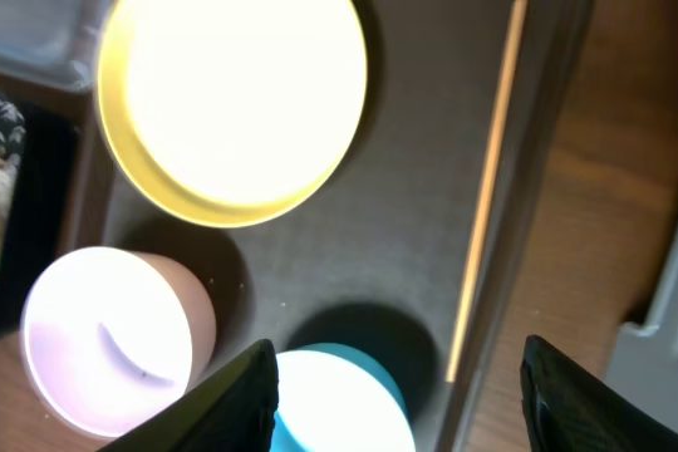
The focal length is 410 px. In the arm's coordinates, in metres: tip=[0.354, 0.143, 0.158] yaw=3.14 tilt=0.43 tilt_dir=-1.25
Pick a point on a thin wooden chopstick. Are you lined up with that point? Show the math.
Thin wooden chopstick: pixel (486, 211)
Where the gripper would land: (430, 272)
Gap right in the image ≈ 0.034 m
Gap up in the image ≈ 0.039 m
Image right, in the arm's axes = (cos(yaw), sin(yaw)) = (cos(3.14), sin(3.14)) = (-1.000, 0.002)
Image up, in the arm's axes = (-sin(yaw), cos(yaw)) = (-0.002, -1.000)
Move = gap right × image right + gap up × image up = 0.034 × (-1.000, 0.002) + 0.039 × (-0.002, -1.000) = (-0.034, -0.039) m
Target = tip + move = (0.354, 0.143) + (-0.034, -0.039) = (0.320, 0.104) m
Length of the move = √((-0.034)² + (-0.039)²) = 0.052 m
Lined up (within 0.02 m)? 0.052 ≥ 0.02, so no
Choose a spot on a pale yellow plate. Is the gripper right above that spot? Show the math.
Pale yellow plate: pixel (232, 75)
Where the gripper would land: (430, 272)
Gap right in the image ≈ -0.130 m
Gap up in the image ≈ 0.128 m
Image right, in the arm's axes = (cos(yaw), sin(yaw)) = (cos(3.14), sin(3.14)) = (-1.000, 0.002)
Image up, in the arm's axes = (-sin(yaw), cos(yaw)) = (-0.002, -1.000)
Move = gap right × image right + gap up × image up = -0.130 × (-1.000, 0.002) + 0.128 × (-0.002, -1.000) = (0.130, -0.128) m
Target = tip + move = (0.354, 0.143) + (0.130, -0.128) = (0.484, 0.015) m
Length of the move = √(0.130² + (-0.128)²) = 0.182 m
Lined up (within 0.02 m)? 0.182 ≥ 0.02, so no
